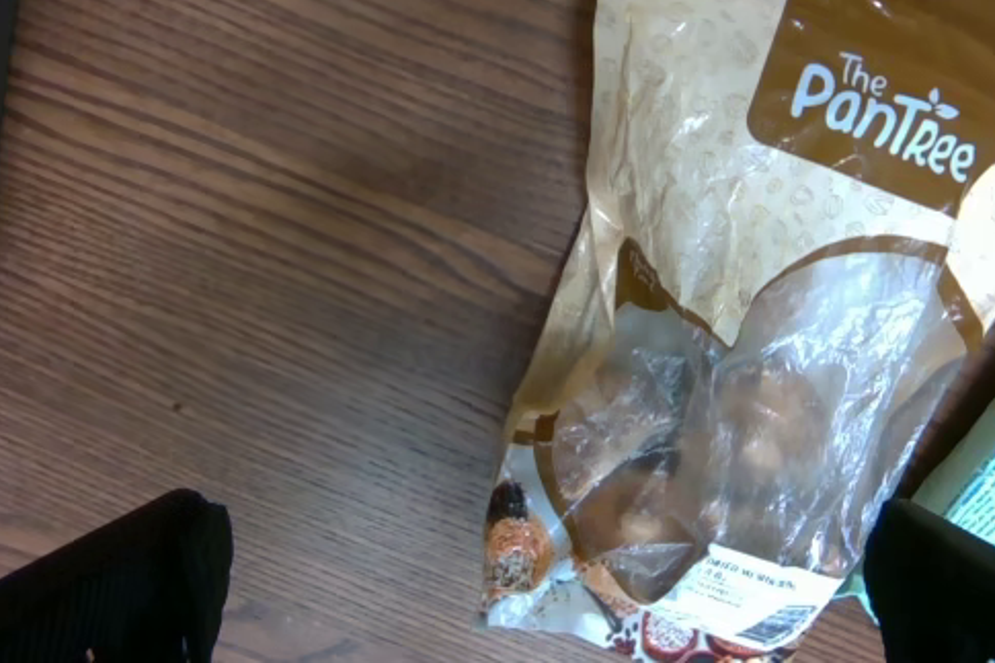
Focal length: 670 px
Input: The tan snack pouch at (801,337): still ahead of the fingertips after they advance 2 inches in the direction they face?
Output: Yes
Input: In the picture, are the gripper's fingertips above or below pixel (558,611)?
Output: Above
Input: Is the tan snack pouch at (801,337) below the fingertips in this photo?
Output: No
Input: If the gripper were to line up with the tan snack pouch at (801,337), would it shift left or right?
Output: right
